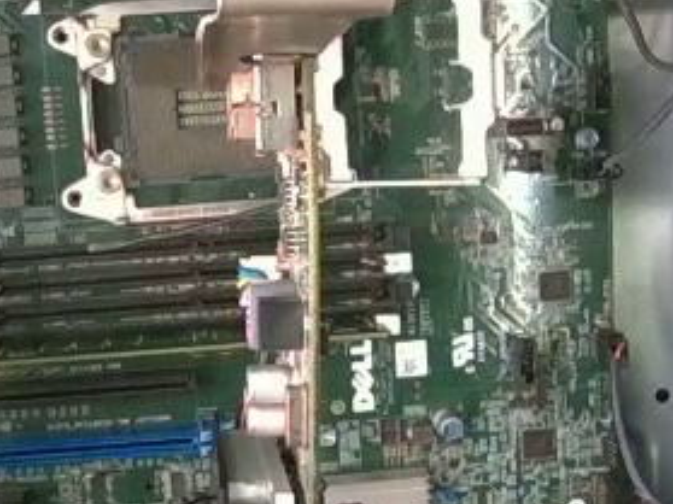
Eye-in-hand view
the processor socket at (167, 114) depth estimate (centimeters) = 32.3
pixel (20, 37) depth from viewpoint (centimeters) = 31.4
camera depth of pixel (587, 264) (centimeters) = 35.5
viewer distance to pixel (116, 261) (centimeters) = 32.5
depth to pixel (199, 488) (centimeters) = 34.1
